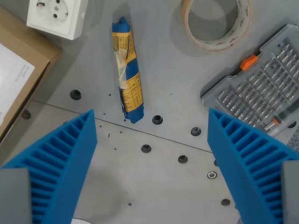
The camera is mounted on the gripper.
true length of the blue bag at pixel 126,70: 155 millimeters
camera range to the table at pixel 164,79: 446 millimeters
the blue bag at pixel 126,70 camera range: 406 millimeters
